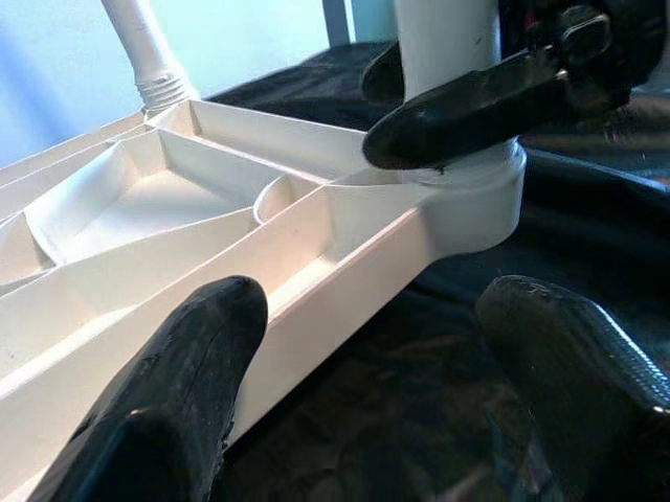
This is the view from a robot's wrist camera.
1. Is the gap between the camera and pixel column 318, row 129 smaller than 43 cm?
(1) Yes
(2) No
(1)
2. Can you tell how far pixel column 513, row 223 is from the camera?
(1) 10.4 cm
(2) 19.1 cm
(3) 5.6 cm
(2)
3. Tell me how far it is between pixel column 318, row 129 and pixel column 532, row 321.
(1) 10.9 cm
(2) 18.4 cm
(2)
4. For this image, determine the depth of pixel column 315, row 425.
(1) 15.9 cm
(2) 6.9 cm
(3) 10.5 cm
(1)
